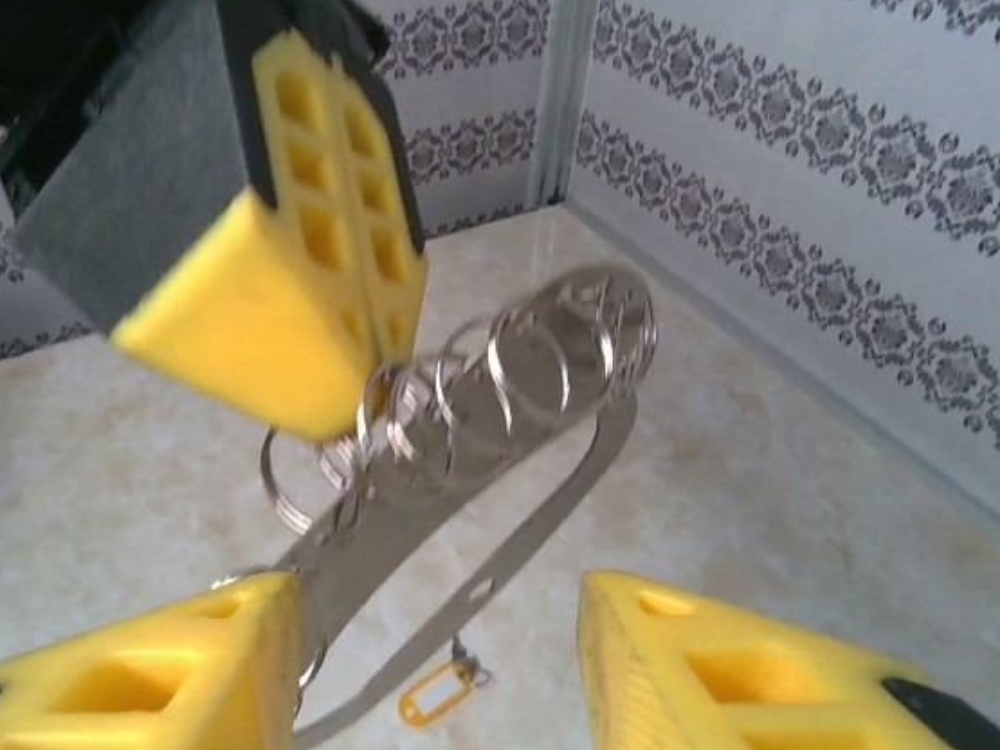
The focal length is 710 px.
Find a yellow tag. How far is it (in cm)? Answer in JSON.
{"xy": [444, 689], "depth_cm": 43.5}
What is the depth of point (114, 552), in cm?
50.4
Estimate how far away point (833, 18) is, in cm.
57.1
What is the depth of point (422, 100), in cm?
79.4
